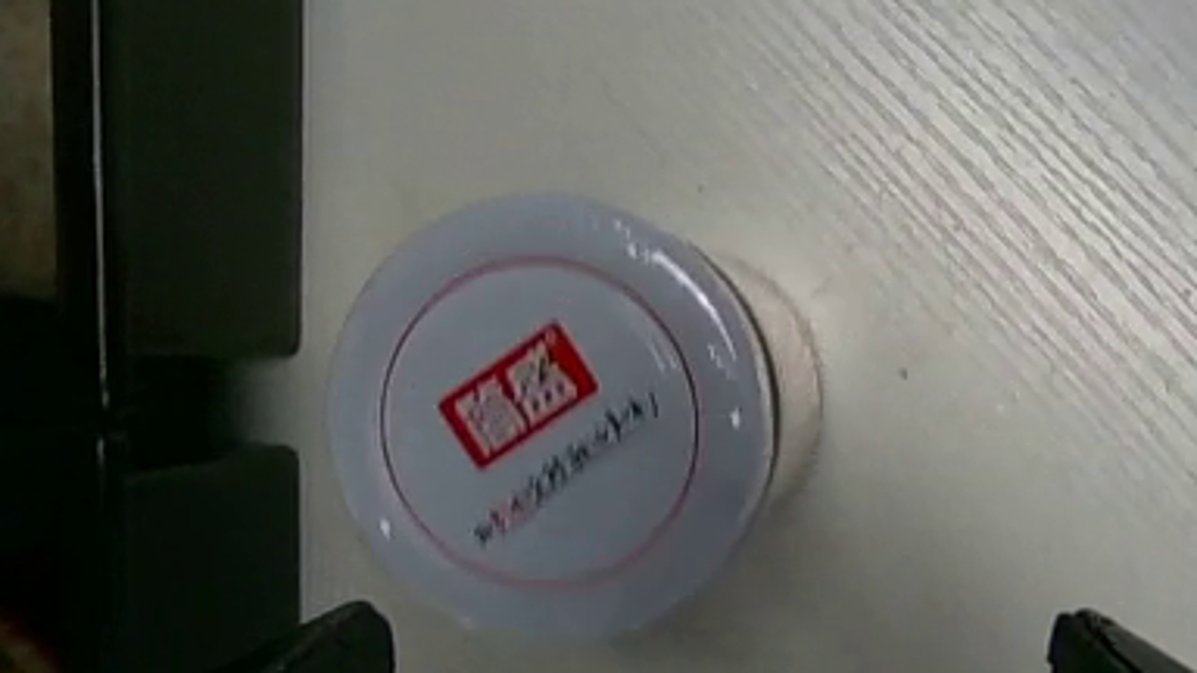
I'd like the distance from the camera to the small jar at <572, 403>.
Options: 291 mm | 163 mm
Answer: 163 mm
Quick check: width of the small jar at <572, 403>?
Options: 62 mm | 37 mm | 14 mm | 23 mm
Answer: 62 mm
